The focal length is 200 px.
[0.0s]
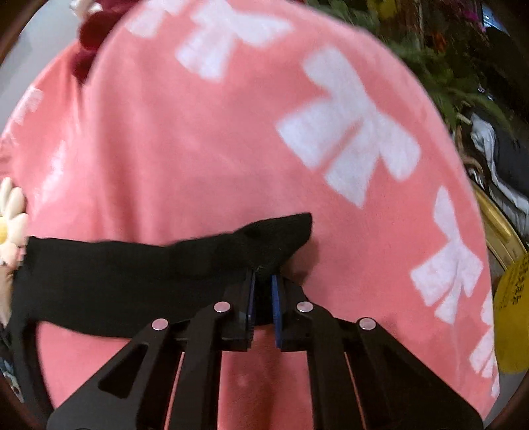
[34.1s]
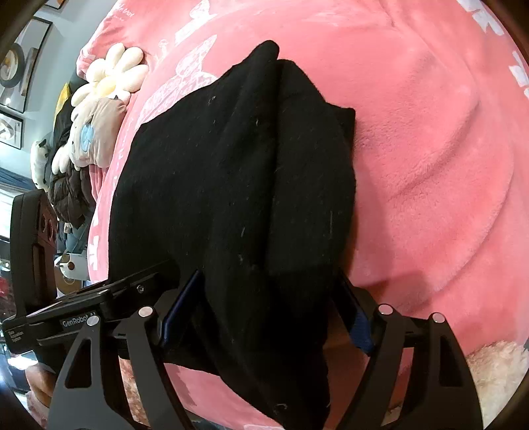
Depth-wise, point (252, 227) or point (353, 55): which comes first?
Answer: Point (252, 227).
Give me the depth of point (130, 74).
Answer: 59.2 centimeters.
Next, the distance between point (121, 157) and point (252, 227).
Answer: 37.8 centimeters.
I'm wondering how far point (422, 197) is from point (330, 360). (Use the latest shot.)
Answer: 11.0 centimeters.
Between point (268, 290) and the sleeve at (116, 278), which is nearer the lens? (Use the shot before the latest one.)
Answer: Point (268, 290).
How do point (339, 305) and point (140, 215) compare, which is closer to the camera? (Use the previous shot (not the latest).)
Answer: Point (339, 305).
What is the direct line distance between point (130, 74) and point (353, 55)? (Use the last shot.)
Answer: 95.8 centimeters.
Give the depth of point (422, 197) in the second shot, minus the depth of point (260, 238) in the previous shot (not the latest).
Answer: -3.8 centimeters.
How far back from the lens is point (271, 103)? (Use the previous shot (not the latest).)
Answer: 12.5 centimeters.
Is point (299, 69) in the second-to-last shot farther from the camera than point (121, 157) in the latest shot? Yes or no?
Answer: No.
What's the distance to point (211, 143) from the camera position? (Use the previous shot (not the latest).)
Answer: 14.2 centimeters.
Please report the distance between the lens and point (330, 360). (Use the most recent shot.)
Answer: 9.5 centimeters.
